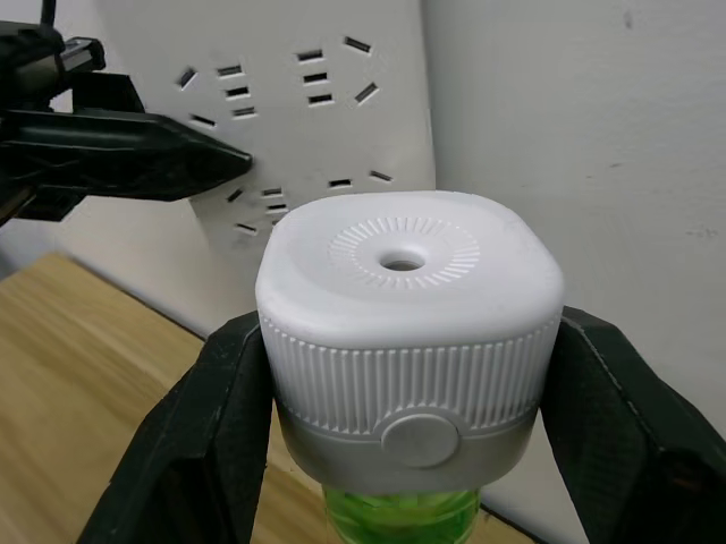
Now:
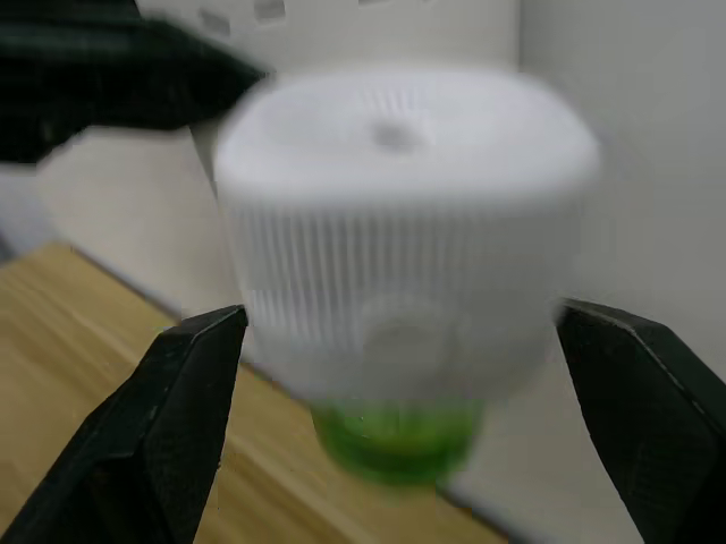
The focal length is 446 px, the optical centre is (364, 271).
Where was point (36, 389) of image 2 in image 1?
[47, 390]
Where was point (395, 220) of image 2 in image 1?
moved
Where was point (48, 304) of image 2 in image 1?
[50, 311]
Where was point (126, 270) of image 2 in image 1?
[122, 276]
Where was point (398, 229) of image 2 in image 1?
moved
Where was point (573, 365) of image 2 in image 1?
on the gripper
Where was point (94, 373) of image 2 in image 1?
[100, 373]
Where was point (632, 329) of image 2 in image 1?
on the gripper
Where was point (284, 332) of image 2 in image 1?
moved
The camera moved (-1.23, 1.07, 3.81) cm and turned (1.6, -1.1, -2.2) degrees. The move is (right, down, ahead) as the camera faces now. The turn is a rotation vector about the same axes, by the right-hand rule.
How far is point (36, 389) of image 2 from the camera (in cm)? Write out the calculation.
In image 1: (47, 390)
Lens distortion: small
With the camera's turn undone = (47, 390) rotated by (-1.6, 1.1, 2.2) degrees = (53, 390)
Parallax in x = 53 - 36 = 17 px
Pixels from centre = 53 - 364 = -311 px
Depth = (focal length · move right - pixels from centre · move ahead) / parallax = (446 · (-1.23) - (-311) · 3.81) / 17 = (-548.58 - (-1184.91)) / 17 = 636.33 / 17 = 37.4 cm
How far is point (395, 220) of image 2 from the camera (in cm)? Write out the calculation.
In image 1: it moved, so can't triangulate
Depth ≈ 6.4 cm
